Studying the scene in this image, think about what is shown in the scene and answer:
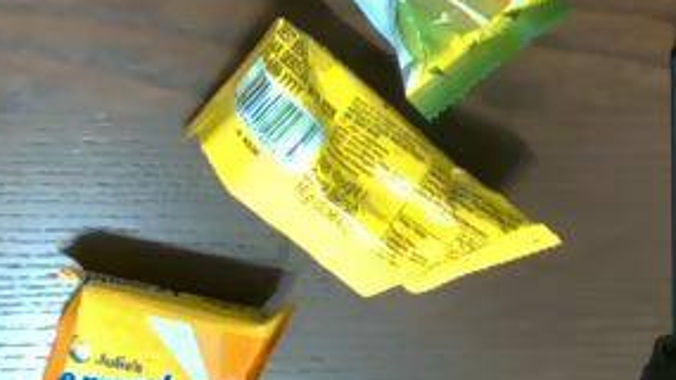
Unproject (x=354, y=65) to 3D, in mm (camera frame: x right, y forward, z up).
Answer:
(5, 251, 41)

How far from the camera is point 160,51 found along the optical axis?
238 mm

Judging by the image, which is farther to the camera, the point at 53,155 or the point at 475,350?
the point at 475,350

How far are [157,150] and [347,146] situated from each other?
64 mm

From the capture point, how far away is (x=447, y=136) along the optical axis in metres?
0.262

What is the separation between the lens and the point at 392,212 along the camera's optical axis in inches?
9.16

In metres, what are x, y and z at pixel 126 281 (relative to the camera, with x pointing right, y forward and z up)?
(-0.067, 0.244, -0.028)

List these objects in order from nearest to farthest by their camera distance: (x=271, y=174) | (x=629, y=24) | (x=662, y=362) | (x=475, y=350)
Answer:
(x=662, y=362), (x=271, y=174), (x=629, y=24), (x=475, y=350)

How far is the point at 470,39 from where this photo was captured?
0.228m

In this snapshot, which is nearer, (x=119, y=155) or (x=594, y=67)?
(x=119, y=155)

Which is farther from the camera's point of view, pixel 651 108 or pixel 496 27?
pixel 651 108

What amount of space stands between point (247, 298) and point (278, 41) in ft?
0.310

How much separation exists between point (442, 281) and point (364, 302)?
0.030 m

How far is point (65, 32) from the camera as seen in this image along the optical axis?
23.2 centimetres

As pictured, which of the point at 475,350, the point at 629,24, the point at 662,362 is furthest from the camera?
the point at 475,350

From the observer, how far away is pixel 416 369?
282mm

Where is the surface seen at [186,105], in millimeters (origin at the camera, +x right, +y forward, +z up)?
(-49, 244, 27)

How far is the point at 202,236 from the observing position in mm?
256

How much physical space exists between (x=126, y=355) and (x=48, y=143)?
0.230 feet

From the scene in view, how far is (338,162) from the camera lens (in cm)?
22.7

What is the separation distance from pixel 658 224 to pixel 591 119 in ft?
0.152

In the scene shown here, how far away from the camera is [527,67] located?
0.261m

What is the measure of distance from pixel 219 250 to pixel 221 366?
38mm
